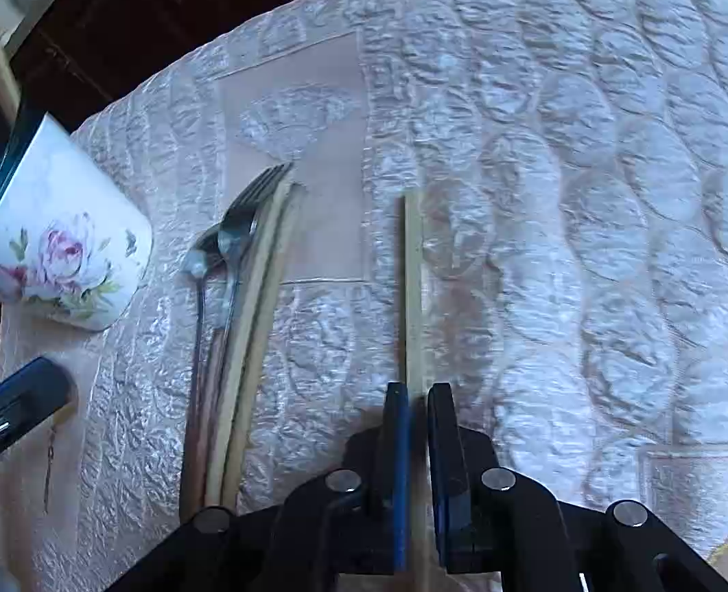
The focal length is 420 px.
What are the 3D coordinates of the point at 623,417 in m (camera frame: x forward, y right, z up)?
(0.101, 0.073, -0.035)

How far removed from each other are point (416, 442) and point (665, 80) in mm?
169

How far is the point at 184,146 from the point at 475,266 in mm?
207

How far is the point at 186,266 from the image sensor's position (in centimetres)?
22.0

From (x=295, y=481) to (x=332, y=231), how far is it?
0.101 m

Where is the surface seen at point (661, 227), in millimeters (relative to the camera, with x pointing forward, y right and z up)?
(117, 101, 23)

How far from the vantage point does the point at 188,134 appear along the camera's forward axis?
0.801ft

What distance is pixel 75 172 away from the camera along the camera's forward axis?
19.6 centimetres

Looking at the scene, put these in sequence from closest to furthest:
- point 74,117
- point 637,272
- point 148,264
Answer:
point 637,272, point 148,264, point 74,117

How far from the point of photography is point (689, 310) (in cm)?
10.3

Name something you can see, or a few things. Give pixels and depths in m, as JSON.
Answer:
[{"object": "white floral holder", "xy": [62, 256], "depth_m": 0.191}, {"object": "single chopstick", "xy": [414, 283], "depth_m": 0.152}, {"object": "quilted white cloth", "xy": [680, 146], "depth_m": 0.119}]

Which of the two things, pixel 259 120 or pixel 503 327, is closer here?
pixel 503 327

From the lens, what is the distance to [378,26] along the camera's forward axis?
177mm

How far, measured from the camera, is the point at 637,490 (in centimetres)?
9.1

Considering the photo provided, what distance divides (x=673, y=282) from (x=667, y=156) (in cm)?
5.2

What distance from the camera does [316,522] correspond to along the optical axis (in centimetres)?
6.8

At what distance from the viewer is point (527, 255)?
136 millimetres

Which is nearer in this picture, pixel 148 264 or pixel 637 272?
pixel 637 272
